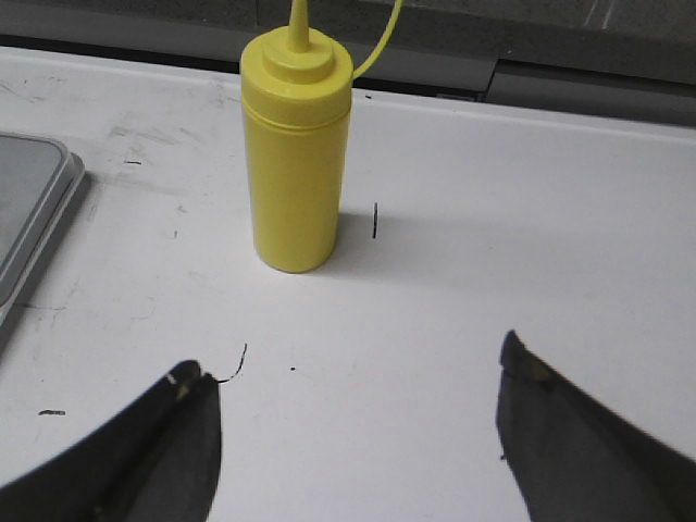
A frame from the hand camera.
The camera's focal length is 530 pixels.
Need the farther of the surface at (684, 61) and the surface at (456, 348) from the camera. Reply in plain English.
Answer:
The surface at (684, 61) is the more distant one.
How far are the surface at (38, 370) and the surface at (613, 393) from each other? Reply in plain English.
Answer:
roughly 37.7 cm
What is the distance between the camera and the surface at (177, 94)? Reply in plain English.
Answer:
Close to 50.5 cm.
